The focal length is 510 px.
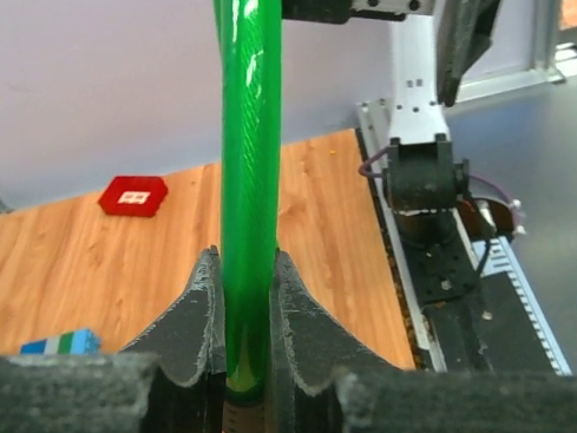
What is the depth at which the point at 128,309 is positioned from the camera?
2.254 ft

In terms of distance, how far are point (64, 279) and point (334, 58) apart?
1.783ft

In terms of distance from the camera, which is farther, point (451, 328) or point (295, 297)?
point (451, 328)

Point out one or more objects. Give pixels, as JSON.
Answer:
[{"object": "green cable", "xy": [250, 148]}]

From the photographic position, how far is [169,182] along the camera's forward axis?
0.86 m

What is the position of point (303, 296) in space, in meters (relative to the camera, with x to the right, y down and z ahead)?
(0.003, 0.017, 0.110)

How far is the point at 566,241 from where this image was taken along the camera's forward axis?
59.9 centimetres

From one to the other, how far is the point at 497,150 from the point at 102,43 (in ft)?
1.98

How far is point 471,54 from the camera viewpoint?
0.641ft

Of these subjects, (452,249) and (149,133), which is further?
(149,133)

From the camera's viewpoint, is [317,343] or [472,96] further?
[472,96]

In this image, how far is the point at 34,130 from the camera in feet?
2.84

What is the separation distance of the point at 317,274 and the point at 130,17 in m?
0.47

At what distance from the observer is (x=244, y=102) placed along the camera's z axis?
0.315ft

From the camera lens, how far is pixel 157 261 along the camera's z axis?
0.74m

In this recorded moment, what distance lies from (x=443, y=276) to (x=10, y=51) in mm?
711

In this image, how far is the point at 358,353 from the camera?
0.08m

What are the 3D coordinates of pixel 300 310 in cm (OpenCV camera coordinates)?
(0.2, 1.8, 10.1)
